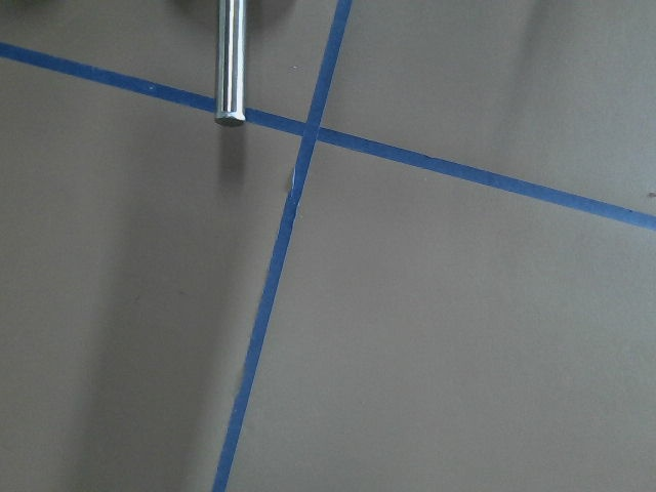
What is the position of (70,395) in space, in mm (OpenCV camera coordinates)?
(-192, 112, 350)

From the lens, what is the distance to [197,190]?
0.34m

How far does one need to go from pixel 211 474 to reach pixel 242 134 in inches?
10.00

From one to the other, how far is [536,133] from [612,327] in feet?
0.52

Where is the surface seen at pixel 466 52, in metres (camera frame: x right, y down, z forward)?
(0.100, -0.140, 0.346)

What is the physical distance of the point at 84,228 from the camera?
34.4 cm

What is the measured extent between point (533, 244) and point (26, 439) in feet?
1.33

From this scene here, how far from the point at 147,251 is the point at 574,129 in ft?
1.07

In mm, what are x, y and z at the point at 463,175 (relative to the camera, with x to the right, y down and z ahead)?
(99, -51, 350)

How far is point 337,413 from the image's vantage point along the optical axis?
35.7 cm

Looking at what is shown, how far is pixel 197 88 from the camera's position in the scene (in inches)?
13.43

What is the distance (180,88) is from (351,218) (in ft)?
0.51

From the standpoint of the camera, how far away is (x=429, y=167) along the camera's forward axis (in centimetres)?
34.9

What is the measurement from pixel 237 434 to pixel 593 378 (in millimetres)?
274

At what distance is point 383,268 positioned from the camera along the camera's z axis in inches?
13.86

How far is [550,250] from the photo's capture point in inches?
13.98

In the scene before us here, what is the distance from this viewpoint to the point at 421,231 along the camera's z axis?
0.35 meters

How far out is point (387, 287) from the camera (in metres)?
0.35
